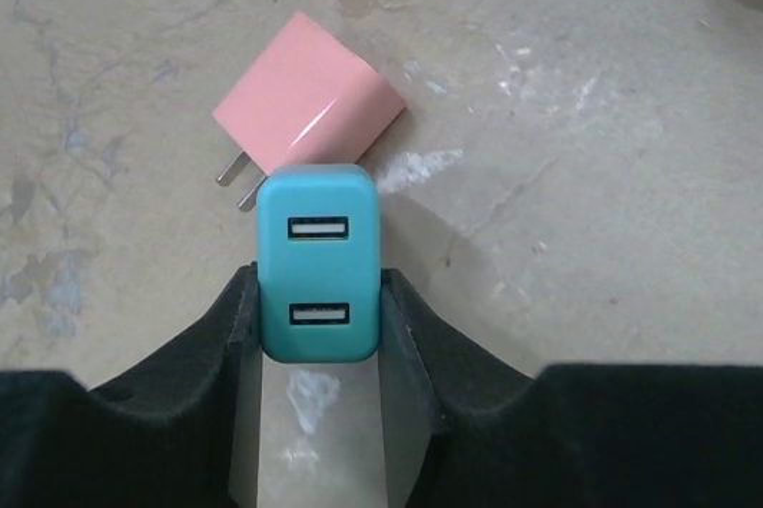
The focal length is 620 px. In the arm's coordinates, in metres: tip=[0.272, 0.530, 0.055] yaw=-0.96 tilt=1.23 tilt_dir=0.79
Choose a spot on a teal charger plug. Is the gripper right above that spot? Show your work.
Teal charger plug: at (318, 199)
Going straight down, the gripper lands at: (324, 283)
Gap right in the picture ≈ 0.010 m
Gap up in the picture ≈ 0.011 m
Picture right, in the arm's axes = (cos(yaw), sin(yaw)) = (cos(-0.96), sin(-0.96)) = (0.574, -0.819)
Picture up, in the arm's axes = (-sin(yaw), cos(yaw)) = (0.819, 0.574)
Move = gap right * picture right + gap up * picture up = 0.010 * (0.574, -0.819) + 0.011 * (0.819, 0.574) = (0.015, -0.002) m
Goal = tip + move = (0.272, 0.530) + (0.015, -0.002) = (0.287, 0.528) m
Length of the move = sqrt(0.015^2 + (-0.002)^2) = 0.015 m
Lined up (within 0.02 m)? 0.015 < 0.02, so yes
